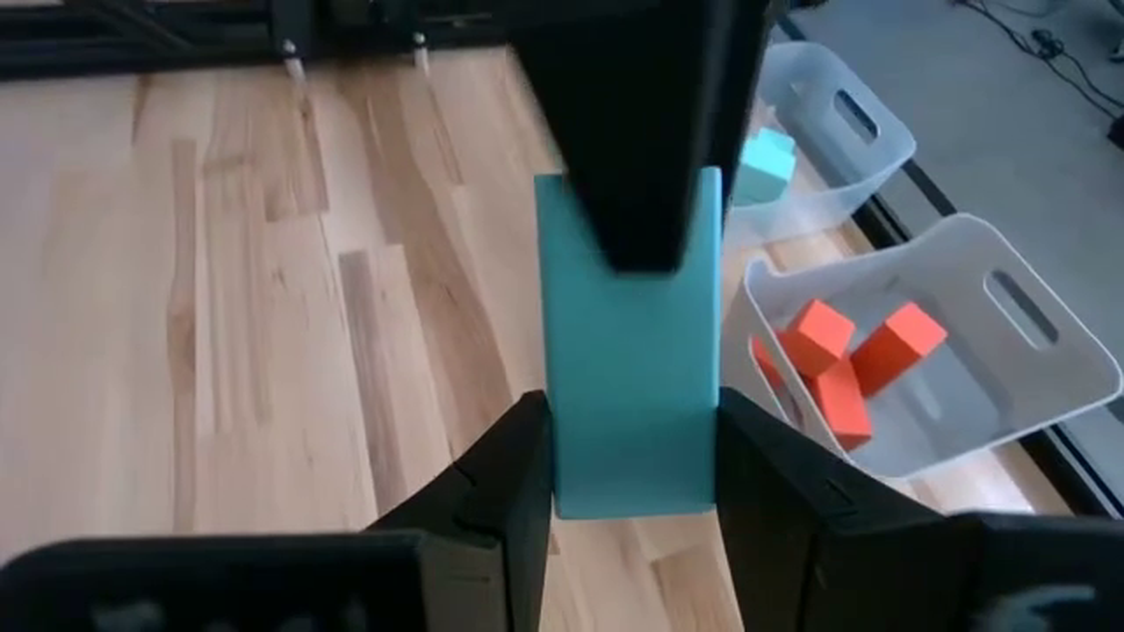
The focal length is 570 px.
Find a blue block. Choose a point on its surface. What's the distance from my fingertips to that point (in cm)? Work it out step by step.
Where the fingertips would meet: at (627, 414), depth ≈ 10.9 cm
Blue block: at (629, 323), depth ≈ 9.7 cm
Ahead = object depth - fingertip depth = 9.7 - 10.9 = -1.2 cm
Right of the fingertips ≈ -0.1 cm
Down from the fingertips ≈ -1.7 cm
Straight-line distance = √(ahead² + right² + down²) = √((-1.2)² + (-0.1)² + (-1.7)²) = 2.1 cm
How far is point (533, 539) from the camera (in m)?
0.08
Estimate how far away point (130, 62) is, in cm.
45.6
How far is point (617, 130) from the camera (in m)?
0.08
